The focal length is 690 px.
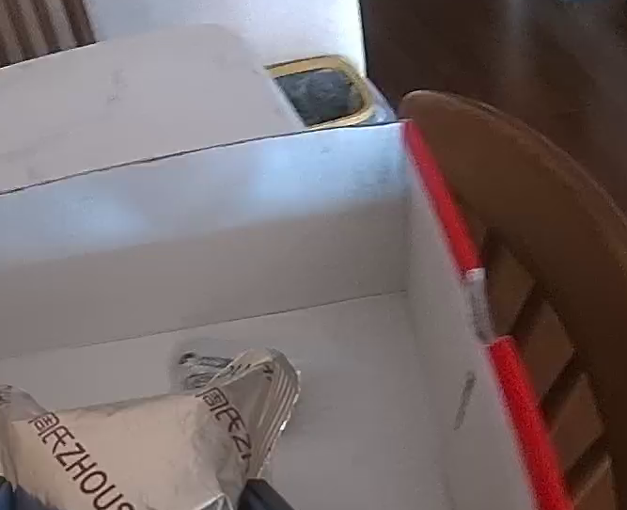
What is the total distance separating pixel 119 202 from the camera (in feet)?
0.966

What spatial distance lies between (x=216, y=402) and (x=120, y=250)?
7.26 inches

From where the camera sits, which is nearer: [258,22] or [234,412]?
[234,412]

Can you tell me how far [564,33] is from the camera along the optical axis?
6.699 feet

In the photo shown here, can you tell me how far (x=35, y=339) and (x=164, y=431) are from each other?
23.7 centimetres

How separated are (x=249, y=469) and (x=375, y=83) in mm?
1848

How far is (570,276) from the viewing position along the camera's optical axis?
1.216 feet

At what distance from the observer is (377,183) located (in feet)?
1.010

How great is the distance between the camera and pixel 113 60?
57.1cm

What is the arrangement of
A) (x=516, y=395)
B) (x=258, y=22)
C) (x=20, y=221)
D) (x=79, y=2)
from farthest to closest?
(x=258, y=22)
(x=79, y=2)
(x=20, y=221)
(x=516, y=395)

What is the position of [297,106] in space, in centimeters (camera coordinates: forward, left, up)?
(133.6, 2.3, 28.4)

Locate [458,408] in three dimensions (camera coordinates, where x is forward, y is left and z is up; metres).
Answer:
(0.265, -0.058, -0.058)

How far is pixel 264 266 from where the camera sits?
333mm

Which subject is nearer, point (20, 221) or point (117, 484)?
point (117, 484)

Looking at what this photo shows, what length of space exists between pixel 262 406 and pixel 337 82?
126.4 centimetres

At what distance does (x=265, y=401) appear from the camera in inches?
5.88

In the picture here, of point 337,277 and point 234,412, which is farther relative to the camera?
point 337,277

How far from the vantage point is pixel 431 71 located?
192.1cm

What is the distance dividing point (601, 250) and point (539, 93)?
162.0cm

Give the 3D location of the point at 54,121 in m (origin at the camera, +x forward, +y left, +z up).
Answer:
(0.514, 0.197, 0.107)

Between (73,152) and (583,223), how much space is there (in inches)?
13.60

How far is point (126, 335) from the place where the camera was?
351mm

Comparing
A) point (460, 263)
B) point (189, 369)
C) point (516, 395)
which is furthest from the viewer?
point (189, 369)
